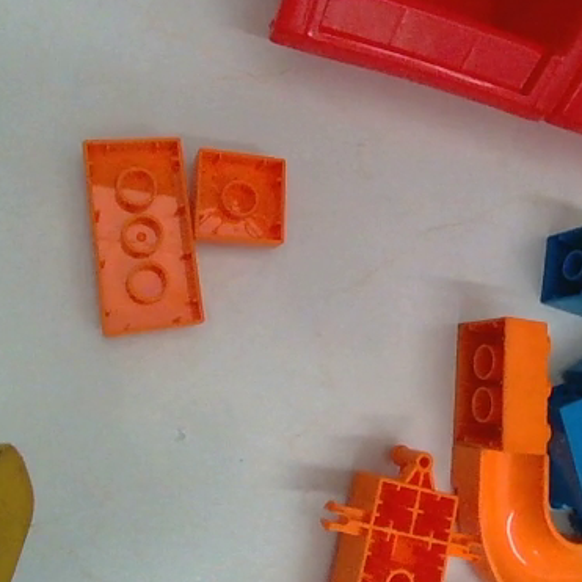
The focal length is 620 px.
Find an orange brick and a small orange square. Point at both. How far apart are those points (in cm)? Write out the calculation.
Orange brick: pixel (138, 198), depth ≈ 20.7 cm
Small orange square: pixel (239, 187), depth ≈ 22.1 cm
Gap across the image ≈ 3.2 cm
Depth gap = 22.1 − 20.7 = 1.4 cm
Straight-line distance = √(gap across the image² + depth gap²) = √(3.2² + 1.4²) = 3.5 cm
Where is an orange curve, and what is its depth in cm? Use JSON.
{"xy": [538, 568], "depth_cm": 23.1}
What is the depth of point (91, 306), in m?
0.20
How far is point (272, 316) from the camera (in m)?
0.22
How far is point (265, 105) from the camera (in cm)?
24.0
